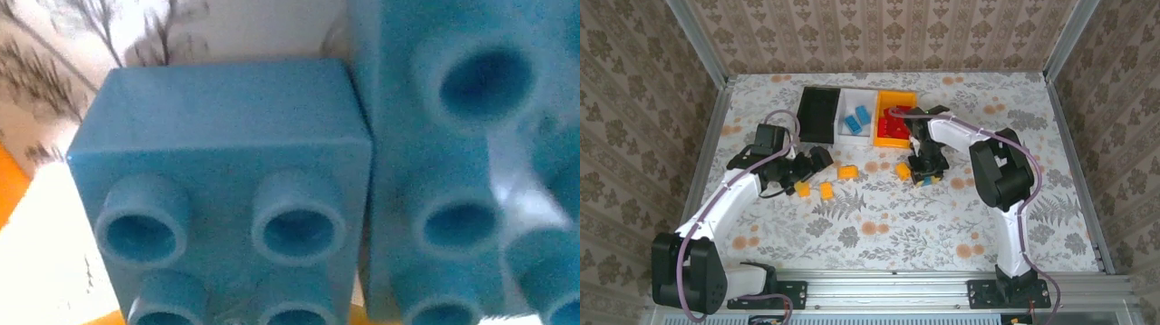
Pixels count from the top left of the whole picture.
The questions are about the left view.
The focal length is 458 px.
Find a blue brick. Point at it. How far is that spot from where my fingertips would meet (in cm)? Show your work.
Where the fingertips would meet: pixel (241, 324), depth ≈ 9.3 cm
Blue brick: pixel (226, 221), depth ≈ 5.2 cm
Ahead = object depth - fingertip depth = 5.2 - 9.3 = -4.1 cm
Right of the fingertips ≈ -0.2 cm
Down from the fingertips ≈ -2.7 cm
Distance = √(ahead² + right² + down²) = √((-4.1)² + (-0.2)² + (-2.7)²) = 4.9 cm
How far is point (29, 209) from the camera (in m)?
0.081
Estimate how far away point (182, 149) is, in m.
0.047
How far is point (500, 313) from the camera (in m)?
0.061
